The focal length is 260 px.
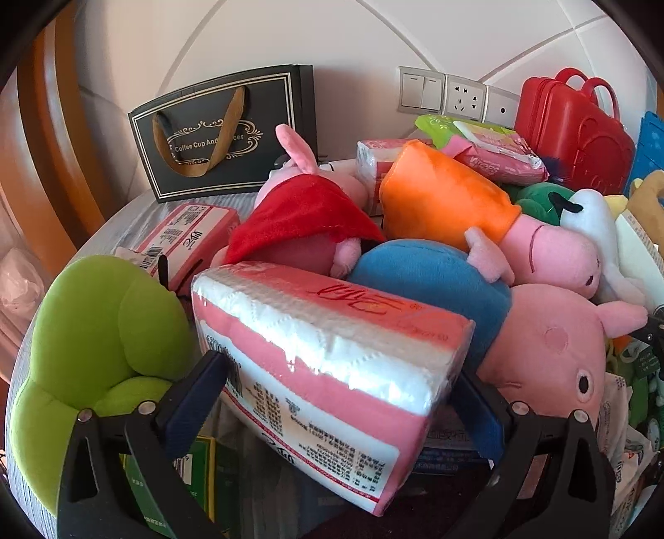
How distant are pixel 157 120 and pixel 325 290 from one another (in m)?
0.365

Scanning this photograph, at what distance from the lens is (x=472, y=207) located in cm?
14.9

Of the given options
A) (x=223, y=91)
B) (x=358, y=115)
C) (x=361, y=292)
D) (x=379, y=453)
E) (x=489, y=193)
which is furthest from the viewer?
(x=358, y=115)

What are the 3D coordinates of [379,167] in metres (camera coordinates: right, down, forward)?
(0.050, -0.115, 0.237)

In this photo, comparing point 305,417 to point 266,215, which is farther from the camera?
point 266,215

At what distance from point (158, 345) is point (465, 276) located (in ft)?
0.555

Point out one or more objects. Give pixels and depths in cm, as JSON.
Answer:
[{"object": "black paper coffee-cup gift bag", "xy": [224, 132], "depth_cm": 26.1}, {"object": "round grey table", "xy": [124, 216], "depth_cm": 35.2}, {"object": "white switch-and-socket plate", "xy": [446, 97], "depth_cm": 31.9}]

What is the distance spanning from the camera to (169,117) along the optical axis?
248 mm

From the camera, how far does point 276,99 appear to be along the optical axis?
24.5 cm

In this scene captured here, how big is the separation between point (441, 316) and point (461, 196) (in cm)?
11.5

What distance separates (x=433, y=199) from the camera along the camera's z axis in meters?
0.162

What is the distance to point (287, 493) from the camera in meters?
0.111

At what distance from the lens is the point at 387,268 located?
119 millimetres

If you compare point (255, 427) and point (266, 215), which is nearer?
point (255, 427)

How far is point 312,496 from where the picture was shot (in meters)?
0.109

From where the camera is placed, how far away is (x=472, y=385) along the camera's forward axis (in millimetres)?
79

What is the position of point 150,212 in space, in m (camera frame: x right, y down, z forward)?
(-0.306, -0.116, 0.342)

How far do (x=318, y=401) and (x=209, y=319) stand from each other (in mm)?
65
